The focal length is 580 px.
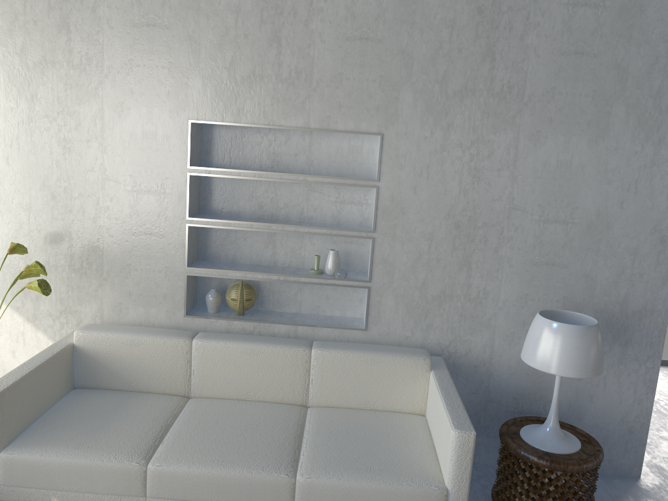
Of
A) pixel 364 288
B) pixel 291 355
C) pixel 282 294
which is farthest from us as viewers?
pixel 282 294

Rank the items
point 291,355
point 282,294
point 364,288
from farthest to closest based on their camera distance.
1. point 282,294
2. point 364,288
3. point 291,355

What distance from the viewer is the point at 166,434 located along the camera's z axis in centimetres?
243

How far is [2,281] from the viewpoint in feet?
9.68

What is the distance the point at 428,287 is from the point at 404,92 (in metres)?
0.95

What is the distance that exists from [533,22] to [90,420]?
264 centimetres

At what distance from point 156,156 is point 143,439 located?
4.32 ft

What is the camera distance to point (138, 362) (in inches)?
108

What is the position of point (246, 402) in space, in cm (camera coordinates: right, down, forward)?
(-41, 72, 273)

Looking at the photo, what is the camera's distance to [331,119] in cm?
276

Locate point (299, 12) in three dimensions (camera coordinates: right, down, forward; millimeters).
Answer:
(-162, -1104, 2685)

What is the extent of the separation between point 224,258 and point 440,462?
4.99 ft

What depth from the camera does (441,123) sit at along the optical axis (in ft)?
9.03

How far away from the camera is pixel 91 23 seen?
2.72m

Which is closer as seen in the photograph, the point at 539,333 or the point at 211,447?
the point at 211,447

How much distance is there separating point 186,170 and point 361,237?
3.02 feet

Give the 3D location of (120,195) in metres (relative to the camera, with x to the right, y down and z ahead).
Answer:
(-1.06, -0.27, 2.86)

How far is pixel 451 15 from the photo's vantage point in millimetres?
2669

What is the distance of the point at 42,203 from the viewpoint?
2.88 metres

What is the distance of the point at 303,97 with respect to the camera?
275cm

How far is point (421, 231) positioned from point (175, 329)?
1.30m

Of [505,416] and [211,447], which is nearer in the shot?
[211,447]

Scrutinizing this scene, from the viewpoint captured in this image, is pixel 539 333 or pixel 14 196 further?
pixel 14 196
